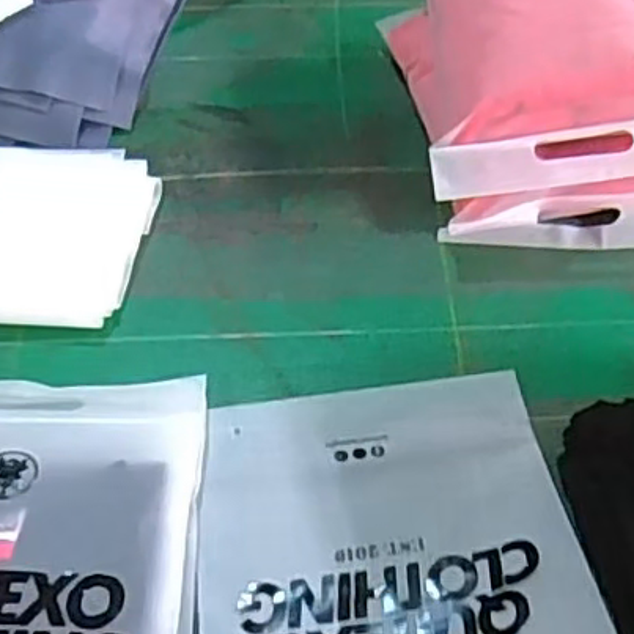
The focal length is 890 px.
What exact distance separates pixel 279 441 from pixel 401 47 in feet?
1.514

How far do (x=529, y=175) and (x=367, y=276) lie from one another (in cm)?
16.0

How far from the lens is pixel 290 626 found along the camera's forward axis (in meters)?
0.584

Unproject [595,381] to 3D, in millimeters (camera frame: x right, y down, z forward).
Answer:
(216, 49, 694)

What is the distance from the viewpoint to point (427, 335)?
727 mm

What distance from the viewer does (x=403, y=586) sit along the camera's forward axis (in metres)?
0.600

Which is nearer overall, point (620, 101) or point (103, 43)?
point (620, 101)

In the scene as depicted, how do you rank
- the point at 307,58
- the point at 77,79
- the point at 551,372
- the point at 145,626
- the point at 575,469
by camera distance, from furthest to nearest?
the point at 307,58 > the point at 77,79 > the point at 551,372 > the point at 575,469 > the point at 145,626

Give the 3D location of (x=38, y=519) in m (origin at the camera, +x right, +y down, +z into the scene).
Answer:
(-0.178, 0.129, 0.586)

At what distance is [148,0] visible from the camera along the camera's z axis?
97.0 cm

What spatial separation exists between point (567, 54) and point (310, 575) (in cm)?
45.2

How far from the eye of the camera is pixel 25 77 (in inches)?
33.78

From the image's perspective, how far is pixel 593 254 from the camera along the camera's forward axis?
2.629ft

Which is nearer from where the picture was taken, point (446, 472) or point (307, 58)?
point (446, 472)

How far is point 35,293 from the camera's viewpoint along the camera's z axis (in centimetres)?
74.2

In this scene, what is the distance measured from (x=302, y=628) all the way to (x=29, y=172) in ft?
1.498

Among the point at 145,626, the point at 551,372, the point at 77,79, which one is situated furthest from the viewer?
the point at 77,79

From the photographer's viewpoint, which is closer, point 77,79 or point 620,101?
point 620,101

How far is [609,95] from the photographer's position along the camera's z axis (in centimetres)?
70.5

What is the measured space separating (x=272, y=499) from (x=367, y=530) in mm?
69

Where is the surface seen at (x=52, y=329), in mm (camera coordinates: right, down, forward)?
(-216, 9, 735)

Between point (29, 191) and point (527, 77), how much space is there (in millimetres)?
439

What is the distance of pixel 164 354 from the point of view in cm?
71.1
